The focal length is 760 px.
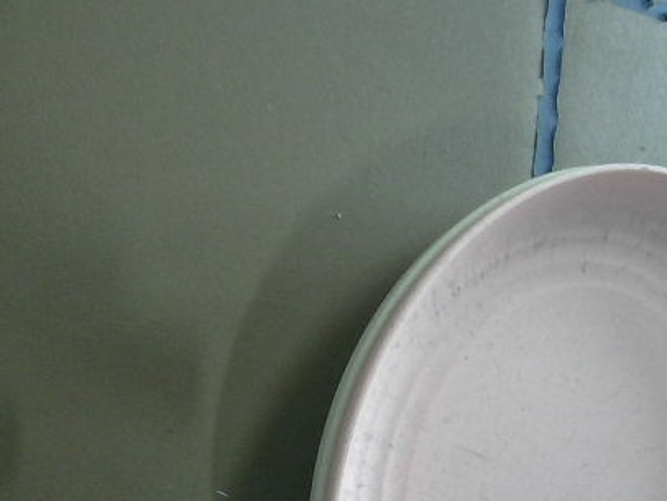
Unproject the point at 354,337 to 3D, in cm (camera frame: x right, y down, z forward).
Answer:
(0.7, 2.8, 24.3)

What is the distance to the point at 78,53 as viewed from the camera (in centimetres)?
20.8

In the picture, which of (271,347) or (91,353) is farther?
(271,347)

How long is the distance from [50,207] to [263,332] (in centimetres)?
6.9

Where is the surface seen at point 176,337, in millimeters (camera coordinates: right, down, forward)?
(-45, 25, 218)

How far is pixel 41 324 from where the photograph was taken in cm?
20.3

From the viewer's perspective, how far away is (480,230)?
21.8 centimetres

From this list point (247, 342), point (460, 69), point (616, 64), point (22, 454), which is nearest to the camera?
point (22, 454)

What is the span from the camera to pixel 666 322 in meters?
0.278

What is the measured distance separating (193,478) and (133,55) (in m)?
0.121

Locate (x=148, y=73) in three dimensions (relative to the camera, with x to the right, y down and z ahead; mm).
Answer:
(-51, -49, 216)

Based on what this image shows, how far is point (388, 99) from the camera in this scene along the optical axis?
250 mm

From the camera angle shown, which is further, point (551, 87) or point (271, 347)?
point (551, 87)

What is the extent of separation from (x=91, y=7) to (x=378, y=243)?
0.109 metres

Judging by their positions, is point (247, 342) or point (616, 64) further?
point (616, 64)

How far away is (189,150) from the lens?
8.70 inches

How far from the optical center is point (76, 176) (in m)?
0.207

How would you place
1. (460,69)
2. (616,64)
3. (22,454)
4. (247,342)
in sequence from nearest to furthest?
(22,454) < (247,342) < (460,69) < (616,64)

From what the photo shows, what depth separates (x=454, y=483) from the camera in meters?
0.242

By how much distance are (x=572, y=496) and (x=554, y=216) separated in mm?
100

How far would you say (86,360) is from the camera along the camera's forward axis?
8.18 inches

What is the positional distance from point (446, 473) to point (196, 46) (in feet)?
0.494

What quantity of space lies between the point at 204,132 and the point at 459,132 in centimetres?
8.9
